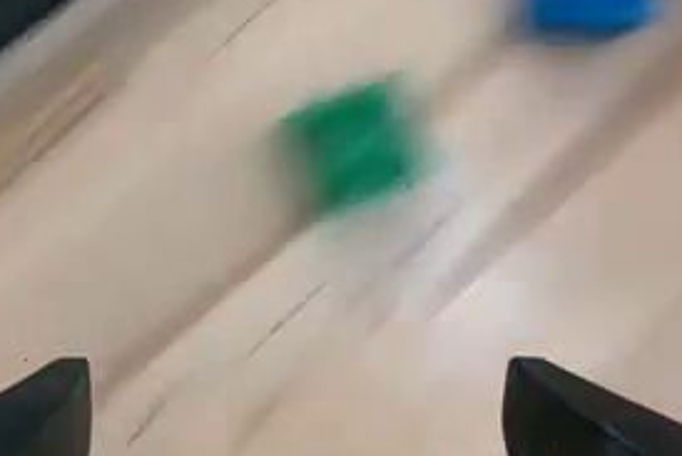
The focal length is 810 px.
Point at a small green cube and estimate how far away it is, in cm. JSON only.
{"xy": [357, 143], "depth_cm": 21.8}
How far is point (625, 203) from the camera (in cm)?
24.5
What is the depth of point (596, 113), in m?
0.25
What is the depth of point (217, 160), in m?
0.23
